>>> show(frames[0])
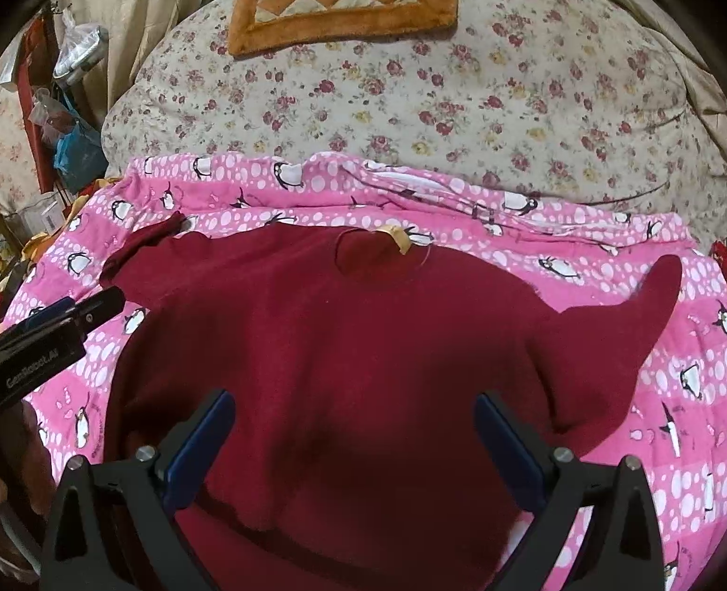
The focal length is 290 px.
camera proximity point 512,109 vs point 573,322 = Point 573,322.
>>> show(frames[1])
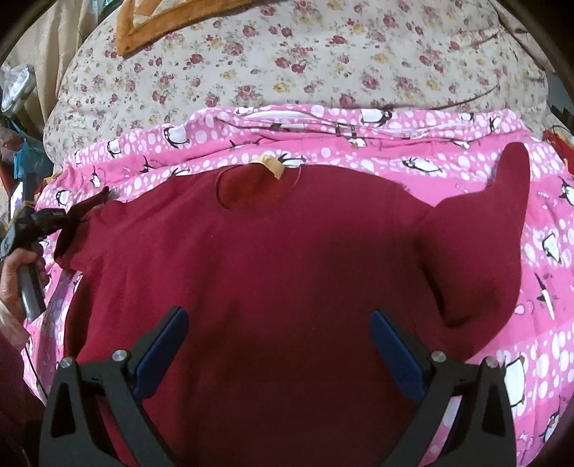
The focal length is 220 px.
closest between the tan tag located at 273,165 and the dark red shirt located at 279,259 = The dark red shirt.
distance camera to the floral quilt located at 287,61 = 26.3 cm.
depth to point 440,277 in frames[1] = 11.3 cm.
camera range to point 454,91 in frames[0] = 33.8 cm.
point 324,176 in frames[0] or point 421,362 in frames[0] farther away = Point 324,176 in frames[0].
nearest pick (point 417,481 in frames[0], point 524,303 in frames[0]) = Point 417,481 in frames[0].
